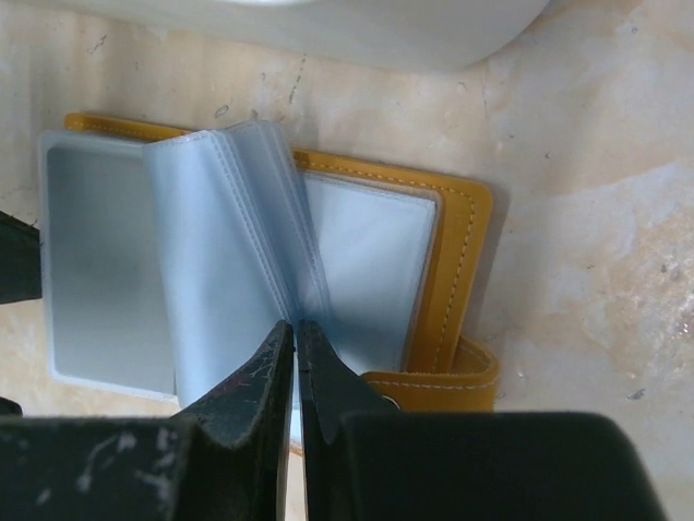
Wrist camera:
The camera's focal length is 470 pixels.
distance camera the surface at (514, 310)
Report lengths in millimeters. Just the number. 130
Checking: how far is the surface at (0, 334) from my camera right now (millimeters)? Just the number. 237
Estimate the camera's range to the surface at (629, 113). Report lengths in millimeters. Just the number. 111
